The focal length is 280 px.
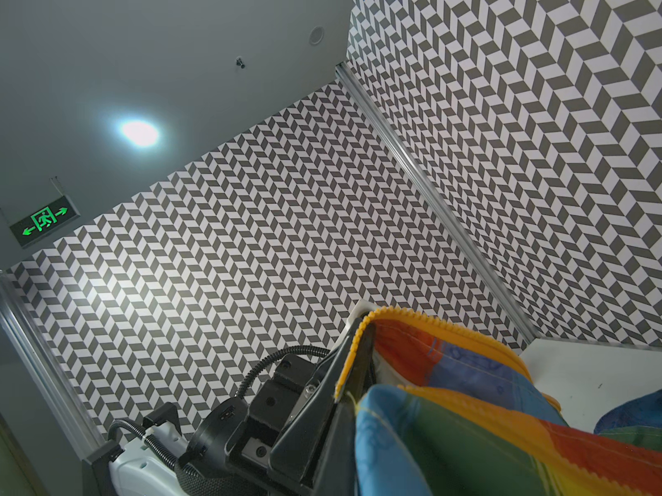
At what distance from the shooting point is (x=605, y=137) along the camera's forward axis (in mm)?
382

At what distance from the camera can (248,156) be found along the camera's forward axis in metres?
0.783

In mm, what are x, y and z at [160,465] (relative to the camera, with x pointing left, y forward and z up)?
(187, 307, -225)

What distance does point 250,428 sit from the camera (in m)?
0.183

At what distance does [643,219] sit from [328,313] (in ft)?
2.080

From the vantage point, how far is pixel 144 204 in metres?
0.736

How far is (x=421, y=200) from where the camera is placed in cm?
81.3

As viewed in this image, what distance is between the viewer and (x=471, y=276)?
2.578ft

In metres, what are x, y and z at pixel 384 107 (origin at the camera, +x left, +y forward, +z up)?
(-0.156, 0.785, 0.369)

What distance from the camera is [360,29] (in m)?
0.693

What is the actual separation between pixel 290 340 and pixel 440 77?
66.4cm

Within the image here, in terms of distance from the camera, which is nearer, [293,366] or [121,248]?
[293,366]

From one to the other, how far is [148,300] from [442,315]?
30.18 inches

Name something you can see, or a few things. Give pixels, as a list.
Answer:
- zipper strip (435, 323)

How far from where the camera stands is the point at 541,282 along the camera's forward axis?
0.642 m

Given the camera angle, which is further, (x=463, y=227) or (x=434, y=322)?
(x=463, y=227)

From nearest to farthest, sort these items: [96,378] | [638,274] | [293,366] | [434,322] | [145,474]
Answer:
[434,322]
[293,366]
[145,474]
[638,274]
[96,378]

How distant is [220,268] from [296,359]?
56.8 cm
